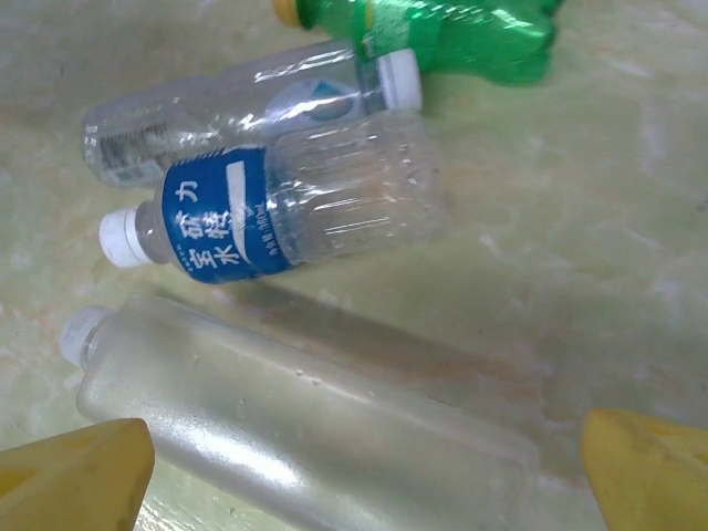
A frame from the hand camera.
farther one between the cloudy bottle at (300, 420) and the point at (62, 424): the point at (62, 424)
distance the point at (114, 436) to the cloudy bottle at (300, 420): 7.5 cm
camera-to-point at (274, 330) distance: 22.1 cm
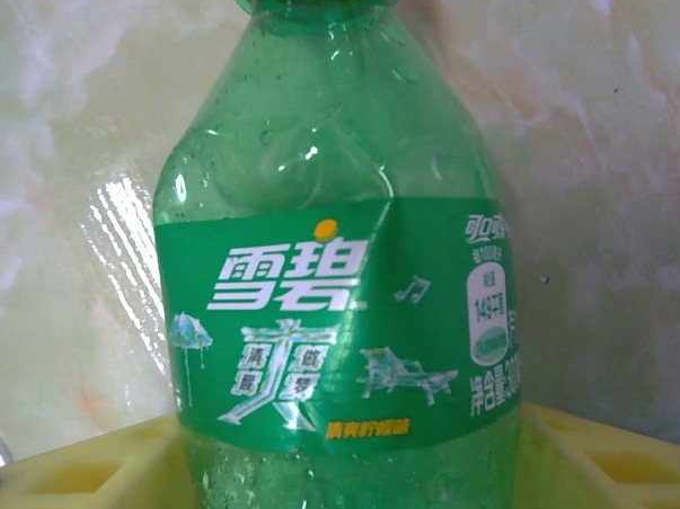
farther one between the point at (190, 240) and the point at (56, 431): the point at (56, 431)
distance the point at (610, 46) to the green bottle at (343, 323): 10.9 cm
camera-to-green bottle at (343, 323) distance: 6.4 cm
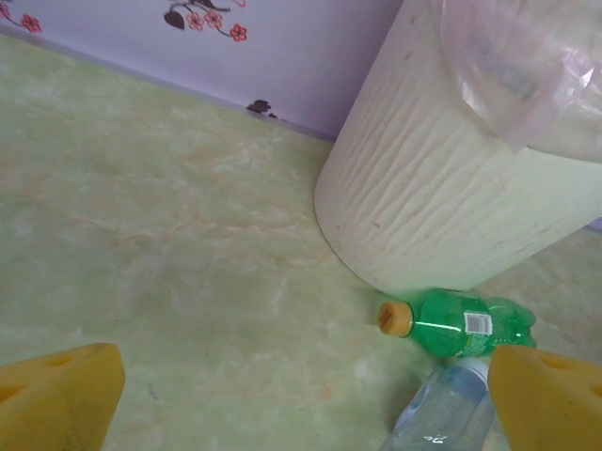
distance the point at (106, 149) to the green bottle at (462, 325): 37.2 cm
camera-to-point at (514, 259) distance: 31.9 cm
